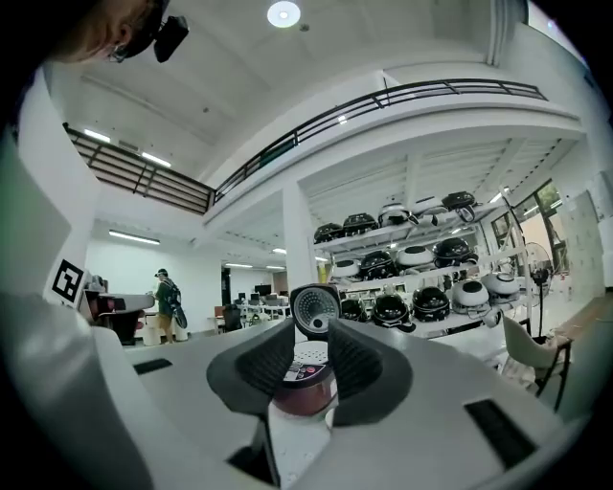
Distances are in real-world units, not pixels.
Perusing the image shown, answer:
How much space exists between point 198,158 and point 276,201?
16.032 feet

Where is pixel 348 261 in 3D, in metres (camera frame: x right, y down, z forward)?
(0.386, 0.118, 1.439)

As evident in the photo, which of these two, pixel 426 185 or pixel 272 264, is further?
pixel 272 264

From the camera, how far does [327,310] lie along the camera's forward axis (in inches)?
26.66

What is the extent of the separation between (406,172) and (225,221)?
310.1 centimetres

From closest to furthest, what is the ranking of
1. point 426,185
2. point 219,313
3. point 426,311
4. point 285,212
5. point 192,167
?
point 426,311 → point 285,212 → point 426,185 → point 219,313 → point 192,167

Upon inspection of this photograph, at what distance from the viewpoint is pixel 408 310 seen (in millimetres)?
1138

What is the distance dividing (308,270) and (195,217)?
2.983 meters

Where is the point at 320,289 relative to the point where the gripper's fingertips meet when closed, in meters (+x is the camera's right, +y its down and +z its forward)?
(0.057, 0.138, 0.580)

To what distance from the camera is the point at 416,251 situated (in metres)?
1.060

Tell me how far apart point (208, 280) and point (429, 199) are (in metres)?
5.144

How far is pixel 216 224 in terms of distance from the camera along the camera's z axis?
2525 mm

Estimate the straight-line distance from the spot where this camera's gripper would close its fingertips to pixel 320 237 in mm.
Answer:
1340

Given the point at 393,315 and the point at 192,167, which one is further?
the point at 192,167

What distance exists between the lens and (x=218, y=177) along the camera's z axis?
4248 millimetres

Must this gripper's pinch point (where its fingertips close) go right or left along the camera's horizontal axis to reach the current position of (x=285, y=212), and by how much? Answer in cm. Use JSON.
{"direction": "left", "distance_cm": 26.9}

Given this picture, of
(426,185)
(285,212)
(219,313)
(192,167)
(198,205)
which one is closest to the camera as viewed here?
(285,212)

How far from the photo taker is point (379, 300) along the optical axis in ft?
4.231

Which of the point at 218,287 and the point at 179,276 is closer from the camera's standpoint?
the point at 179,276

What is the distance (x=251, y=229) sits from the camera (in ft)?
11.197

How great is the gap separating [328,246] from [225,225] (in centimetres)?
208.0

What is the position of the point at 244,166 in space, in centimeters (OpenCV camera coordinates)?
(-139.3, -179.6, 268.1)

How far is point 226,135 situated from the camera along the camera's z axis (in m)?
3.490

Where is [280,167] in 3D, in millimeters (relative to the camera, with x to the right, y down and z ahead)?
(-387, -1065, 1707)

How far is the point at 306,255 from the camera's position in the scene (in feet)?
4.827

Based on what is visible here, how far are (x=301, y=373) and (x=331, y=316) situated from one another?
33.3 cm

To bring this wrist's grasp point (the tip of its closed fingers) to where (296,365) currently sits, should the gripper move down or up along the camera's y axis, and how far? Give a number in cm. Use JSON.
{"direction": "down", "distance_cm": 32.6}
